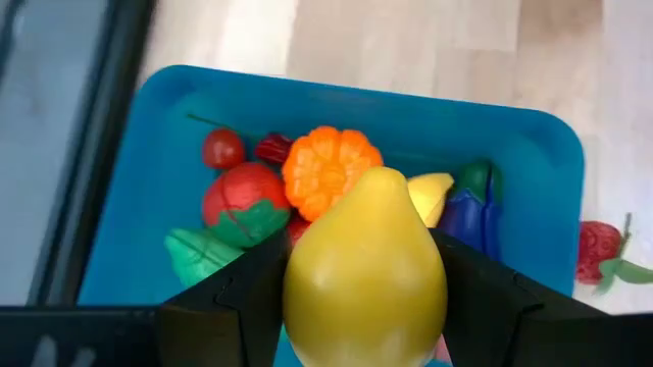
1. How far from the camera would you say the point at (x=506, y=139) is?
14.7 cm
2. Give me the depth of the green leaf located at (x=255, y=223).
16.4 cm
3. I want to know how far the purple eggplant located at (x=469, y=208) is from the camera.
15.9 cm
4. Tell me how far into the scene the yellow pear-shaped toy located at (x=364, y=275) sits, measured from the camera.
6.9 cm
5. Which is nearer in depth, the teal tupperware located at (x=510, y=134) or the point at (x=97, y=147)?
the teal tupperware located at (x=510, y=134)
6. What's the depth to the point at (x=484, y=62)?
20.3 cm
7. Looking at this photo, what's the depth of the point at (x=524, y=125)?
13.5 cm
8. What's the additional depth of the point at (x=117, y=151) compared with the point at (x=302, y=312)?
13.8 cm
